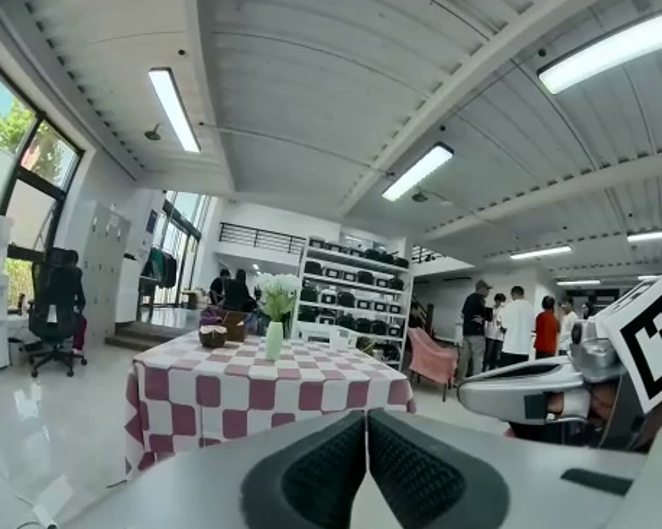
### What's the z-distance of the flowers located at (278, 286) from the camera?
About 2.2 ft.

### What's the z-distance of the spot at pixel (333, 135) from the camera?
About 7.9 ft.

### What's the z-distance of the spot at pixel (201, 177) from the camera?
About 11.6 ft.

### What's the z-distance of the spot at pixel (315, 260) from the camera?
About 12.0 ft.

